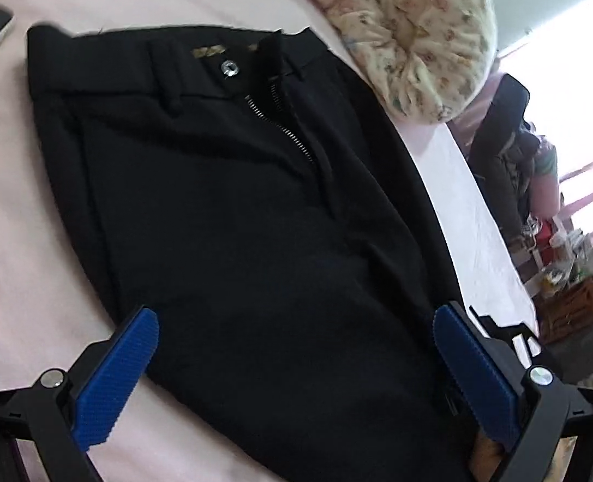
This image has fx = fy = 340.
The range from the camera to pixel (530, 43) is one hundred fifty-seven centimetres.
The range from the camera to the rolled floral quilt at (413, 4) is fifty centimetres.
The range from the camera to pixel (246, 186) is twenty-two centimetres.
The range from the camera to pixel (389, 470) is twenty-two centimetres.
